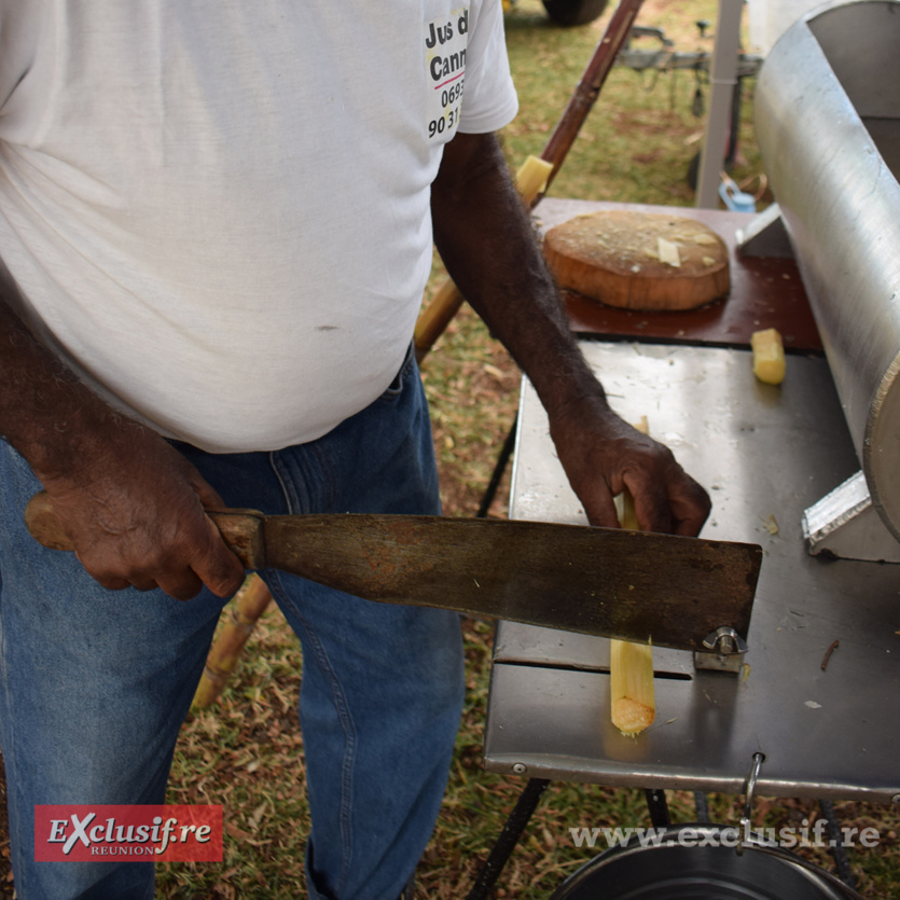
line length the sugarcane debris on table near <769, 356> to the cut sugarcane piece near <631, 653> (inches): 16.9
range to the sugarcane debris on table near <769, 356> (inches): 51.8
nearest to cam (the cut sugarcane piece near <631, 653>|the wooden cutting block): cut sugarcane piece
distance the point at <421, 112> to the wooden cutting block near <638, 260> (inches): 19.1
